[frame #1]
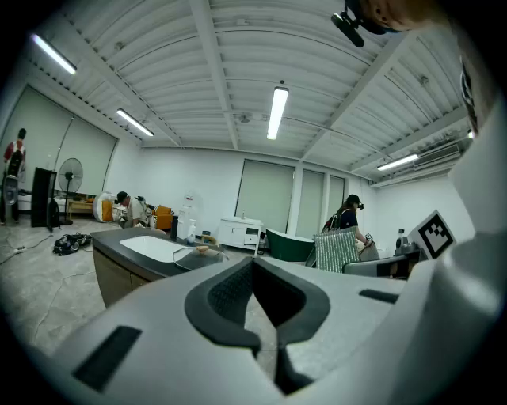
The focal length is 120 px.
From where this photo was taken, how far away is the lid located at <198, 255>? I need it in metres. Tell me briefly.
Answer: 0.63 meters or so.
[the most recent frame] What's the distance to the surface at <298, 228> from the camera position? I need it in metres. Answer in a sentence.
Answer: Its depth is about 3.46 meters.
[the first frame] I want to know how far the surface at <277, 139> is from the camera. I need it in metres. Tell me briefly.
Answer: Close to 2.89 meters.
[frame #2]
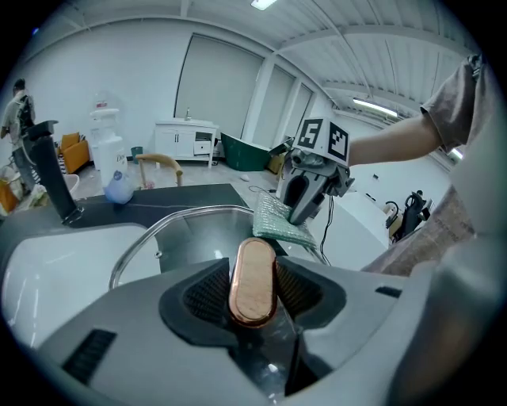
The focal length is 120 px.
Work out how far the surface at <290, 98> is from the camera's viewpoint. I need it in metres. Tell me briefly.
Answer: Roughly 2.61 meters.
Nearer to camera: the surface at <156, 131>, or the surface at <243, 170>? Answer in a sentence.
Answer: That would be the surface at <156, 131>.
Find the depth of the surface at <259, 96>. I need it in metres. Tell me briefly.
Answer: Depth: 2.27 meters.
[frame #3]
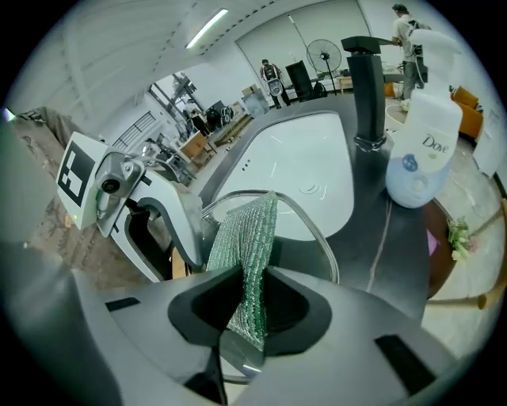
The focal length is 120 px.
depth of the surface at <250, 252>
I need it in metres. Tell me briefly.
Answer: Estimated at 0.10 meters.
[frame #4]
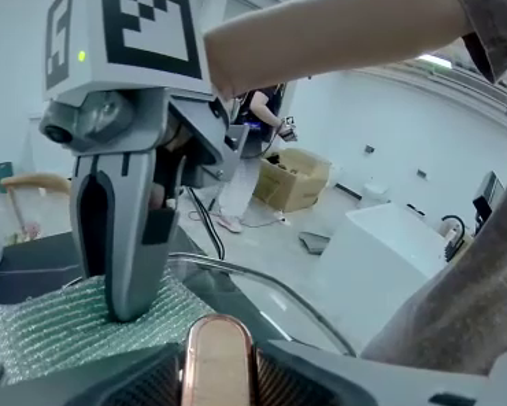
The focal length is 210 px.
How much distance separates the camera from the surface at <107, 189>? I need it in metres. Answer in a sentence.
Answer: The surface at <107, 189> sits about 0.11 meters away.
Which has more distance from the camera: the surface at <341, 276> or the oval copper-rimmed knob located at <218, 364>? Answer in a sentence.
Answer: The surface at <341, 276> is the farther one.
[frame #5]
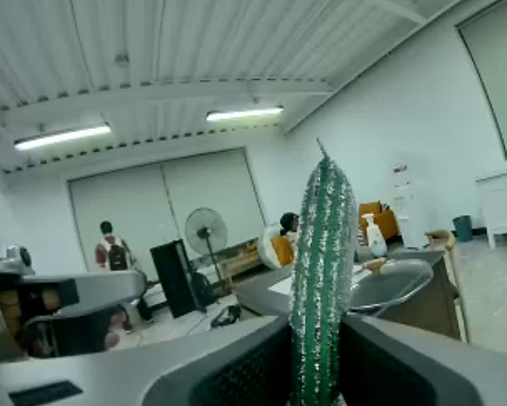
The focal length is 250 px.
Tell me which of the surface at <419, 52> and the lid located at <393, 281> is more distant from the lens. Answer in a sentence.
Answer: It's the surface at <419, 52>.
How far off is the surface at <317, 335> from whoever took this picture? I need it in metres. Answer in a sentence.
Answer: It's about 0.09 meters away.
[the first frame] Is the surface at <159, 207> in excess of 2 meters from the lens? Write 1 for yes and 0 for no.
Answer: 1
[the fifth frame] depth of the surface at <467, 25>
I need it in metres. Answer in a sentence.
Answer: It's roughly 1.87 meters from the lens.
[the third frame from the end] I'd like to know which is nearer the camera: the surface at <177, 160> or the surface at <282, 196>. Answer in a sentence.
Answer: The surface at <282, 196> is closer to the camera.
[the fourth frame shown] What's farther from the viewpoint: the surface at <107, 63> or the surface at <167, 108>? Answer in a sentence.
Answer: The surface at <167, 108> is further.
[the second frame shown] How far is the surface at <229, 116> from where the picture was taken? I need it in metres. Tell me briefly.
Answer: 2.37 meters.
